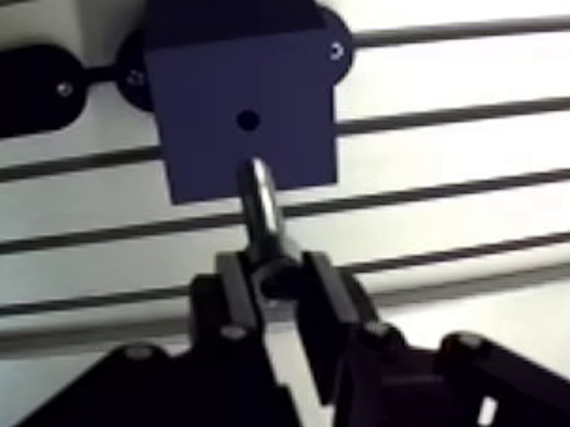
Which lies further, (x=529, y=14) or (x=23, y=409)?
(x=23, y=409)

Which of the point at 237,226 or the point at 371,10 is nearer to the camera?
the point at 371,10

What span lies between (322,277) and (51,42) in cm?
23.1

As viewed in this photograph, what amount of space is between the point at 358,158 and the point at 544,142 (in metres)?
0.117

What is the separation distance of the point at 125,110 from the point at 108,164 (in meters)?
0.035

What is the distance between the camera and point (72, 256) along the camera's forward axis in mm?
411

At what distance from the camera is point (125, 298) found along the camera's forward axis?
0.440 metres

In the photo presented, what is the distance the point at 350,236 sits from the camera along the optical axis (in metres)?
0.431

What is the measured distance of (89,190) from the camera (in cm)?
38.7

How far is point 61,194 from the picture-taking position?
0.385 meters

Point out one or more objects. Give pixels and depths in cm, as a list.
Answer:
- dark blue block [239,64]: 28.1 cm
- metal bolt [260,207]: 19.0 cm

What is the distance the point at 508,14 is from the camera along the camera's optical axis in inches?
14.16

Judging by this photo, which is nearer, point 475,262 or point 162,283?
point 162,283

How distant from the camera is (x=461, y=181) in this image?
41.8 cm

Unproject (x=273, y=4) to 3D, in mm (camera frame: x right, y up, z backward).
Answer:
(-3, 89, -303)

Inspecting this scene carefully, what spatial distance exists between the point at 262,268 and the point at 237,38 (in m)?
0.134

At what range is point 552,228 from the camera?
45.1 cm

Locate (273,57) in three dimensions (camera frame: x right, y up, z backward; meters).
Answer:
(-0.004, 0.061, -0.281)
